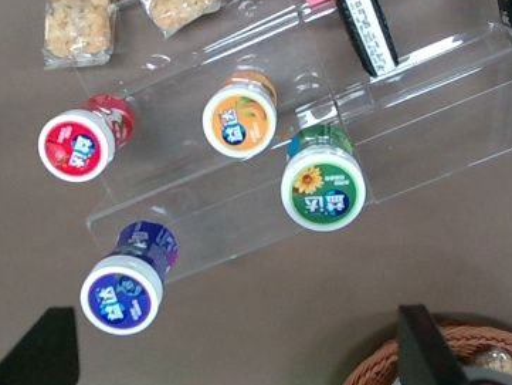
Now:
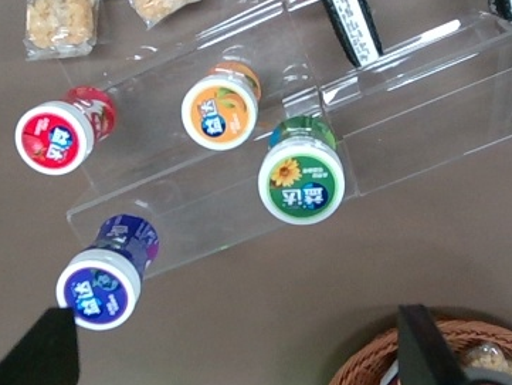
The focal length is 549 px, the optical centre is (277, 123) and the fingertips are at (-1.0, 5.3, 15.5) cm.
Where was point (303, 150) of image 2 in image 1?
[325, 158]
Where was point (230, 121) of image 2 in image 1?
[250, 129]
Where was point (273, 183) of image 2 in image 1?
[295, 191]
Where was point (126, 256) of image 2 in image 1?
[149, 262]
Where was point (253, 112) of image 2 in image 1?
[272, 121]
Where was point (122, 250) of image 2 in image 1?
[144, 256]
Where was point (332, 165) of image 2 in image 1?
[353, 173]
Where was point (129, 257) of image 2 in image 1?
[151, 263]
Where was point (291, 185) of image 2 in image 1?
[313, 192]
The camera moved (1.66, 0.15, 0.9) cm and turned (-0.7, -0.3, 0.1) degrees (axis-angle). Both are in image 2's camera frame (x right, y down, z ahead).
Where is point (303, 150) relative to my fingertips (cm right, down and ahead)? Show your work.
Match in image 1: (325, 158)
Lens distortion: small
With the camera's turn undone = (325, 158) rotated by (0.7, 0.3, -0.1) degrees = (328, 151)
Disparity in x = 328 - 303 = 25 px
Pixels from centre = 328 - 277 = 51 px
Depth = (focal length * move right - pixels from centre * move ahead) / disparity = (549 * 1.66 - 51 * 0.9) / 25 = (911.34 - 45.9) / 25 = 865.44 / 25 = 34.6 cm
Right of the camera = (x - centre x) * depth / focal length = (303 - 277) * 34.6 / 549 = 1.6 cm
Down from the camera = (y - centre y) * depth / focal length = (150 - 123) * 34.6 / 549 = 1.7 cm
From the fingertips = (right, down, depth) - fingertips = (1.6, 1.7, 34.6) - (-1.0, 5.3, 15.5) = (2.6, -3.6, 19.1) cm
Would closing now pinch that exact spot? no
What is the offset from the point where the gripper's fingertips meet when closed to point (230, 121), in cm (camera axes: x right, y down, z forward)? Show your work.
Match in image 1: (250, 129)
Lens distortion: small
With the camera's turn undone = (250, 129) rotated by (0.7, 0.3, -0.1) degrees = (253, 122)
Disparity in x = 253 - 230 = 23 px
Pixels from centre = 253 - 277 = -24 px
Depth = (focal length * move right - pixels from centre * move ahead) / disparity = (549 * 1.66 - (-24) * 0.9) / 23 = (911.34 - (-21.6)) / 23 = 932.94 / 23 = 40.6 cm
Right of the camera = (x - centre x) * depth / focal length = (230 - 277) * 40.6 / 549 = -3.5 cm
Down from the camera = (y - centre y) * depth / focal length = (121 - 123) * 40.6 / 549 = -0.1 cm
From the fingertips = (right, down, depth) - fingertips = (-3.5, -0.1, 40.6) - (-1.0, 5.3, 15.5) = (-2.5, -5.4, 25.1) cm
Would closing now pinch that exact spot? no
